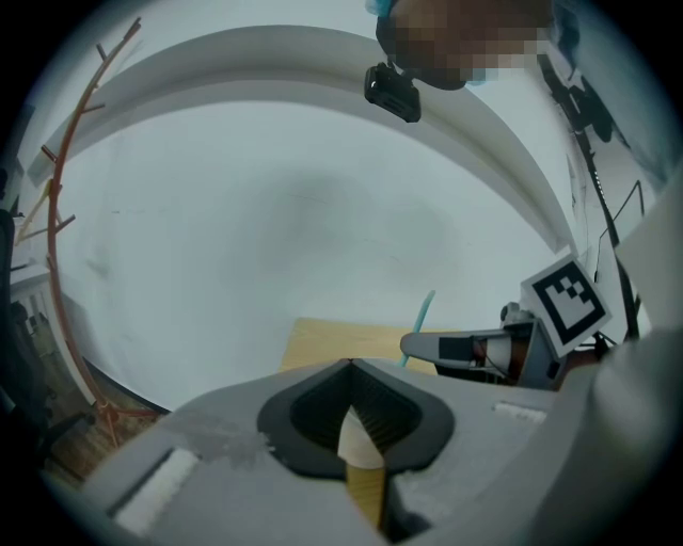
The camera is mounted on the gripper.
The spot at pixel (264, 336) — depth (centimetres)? 41.5 cm from the camera.
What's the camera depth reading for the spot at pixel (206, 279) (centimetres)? Somewhere near 35.3 cm.
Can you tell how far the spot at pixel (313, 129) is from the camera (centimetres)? It's about 32.4 cm away.
